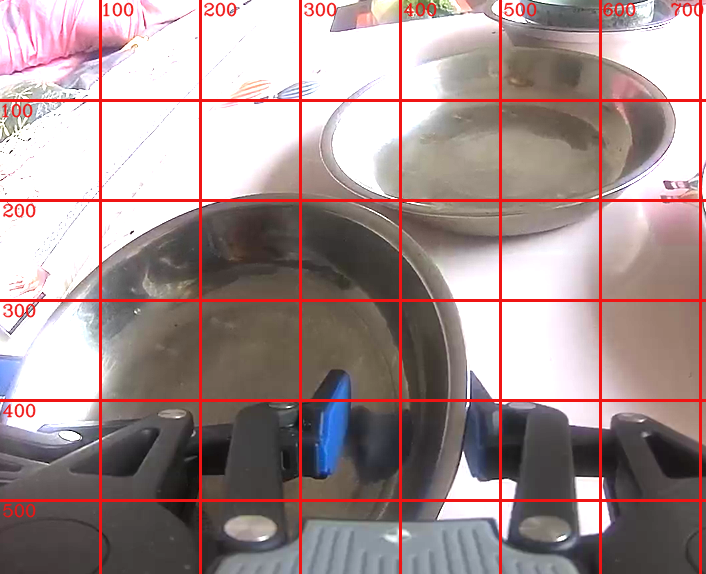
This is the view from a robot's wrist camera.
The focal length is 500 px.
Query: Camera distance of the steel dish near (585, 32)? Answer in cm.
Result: 28.7
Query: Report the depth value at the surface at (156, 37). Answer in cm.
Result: 66.7
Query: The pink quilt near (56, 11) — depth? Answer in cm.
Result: 63.5
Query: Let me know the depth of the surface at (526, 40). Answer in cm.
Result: 33.0
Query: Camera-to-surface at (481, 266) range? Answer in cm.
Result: 21.9
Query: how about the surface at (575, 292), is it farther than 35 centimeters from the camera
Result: No.
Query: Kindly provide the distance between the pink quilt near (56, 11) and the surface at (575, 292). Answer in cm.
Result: 87.1
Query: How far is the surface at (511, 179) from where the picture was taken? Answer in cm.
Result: 25.5
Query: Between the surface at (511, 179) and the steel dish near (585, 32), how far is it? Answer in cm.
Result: 14.3
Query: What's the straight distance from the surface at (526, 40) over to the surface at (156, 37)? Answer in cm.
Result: 59.0
